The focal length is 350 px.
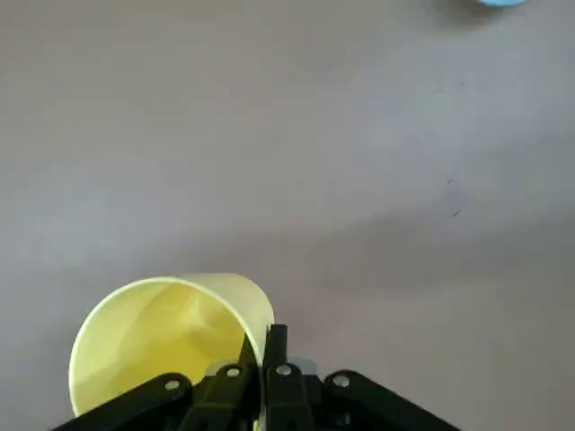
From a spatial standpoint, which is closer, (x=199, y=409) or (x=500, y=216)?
(x=199, y=409)

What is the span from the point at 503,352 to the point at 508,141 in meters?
0.187

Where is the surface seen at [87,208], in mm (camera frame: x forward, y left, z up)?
(341, 199, 8)

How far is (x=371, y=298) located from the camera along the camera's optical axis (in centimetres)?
31.9

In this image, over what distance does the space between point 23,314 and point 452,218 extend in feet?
1.429

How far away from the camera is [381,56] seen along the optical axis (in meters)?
0.299

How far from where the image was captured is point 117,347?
0.524 ft

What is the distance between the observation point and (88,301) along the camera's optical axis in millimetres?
350

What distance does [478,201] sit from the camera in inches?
11.84

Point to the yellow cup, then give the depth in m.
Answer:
(180, 341), 0.193 m

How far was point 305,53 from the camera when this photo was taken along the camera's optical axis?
306mm

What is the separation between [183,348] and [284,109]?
215 mm

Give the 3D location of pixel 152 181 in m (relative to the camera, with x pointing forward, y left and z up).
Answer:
(0.331, 0.130, 0.034)

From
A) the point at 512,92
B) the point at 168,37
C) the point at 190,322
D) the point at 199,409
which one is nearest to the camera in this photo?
the point at 199,409

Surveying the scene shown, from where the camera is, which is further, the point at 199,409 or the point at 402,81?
the point at 402,81

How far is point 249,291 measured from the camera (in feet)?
0.557

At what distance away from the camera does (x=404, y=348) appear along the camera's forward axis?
12.56 inches

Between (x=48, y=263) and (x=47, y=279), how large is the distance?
0.67 inches
